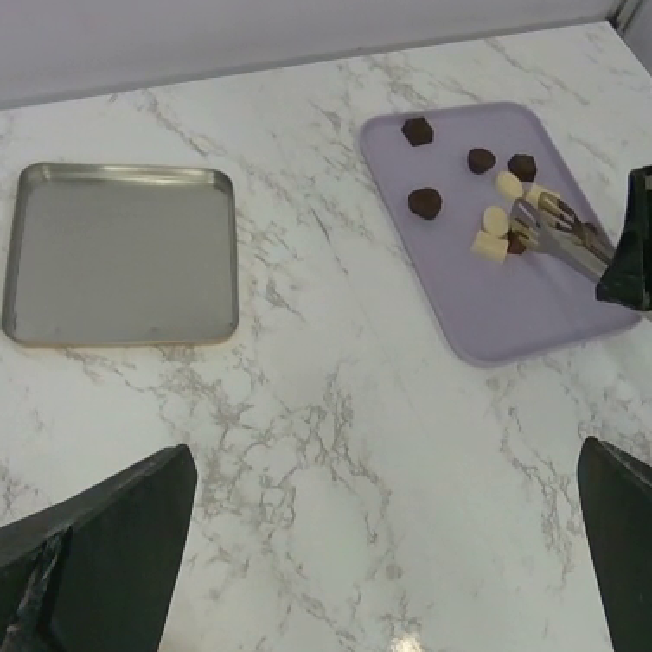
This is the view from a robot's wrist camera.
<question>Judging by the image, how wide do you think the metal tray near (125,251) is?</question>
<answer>188 mm</answer>
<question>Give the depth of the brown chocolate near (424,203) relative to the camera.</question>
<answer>669 mm</answer>
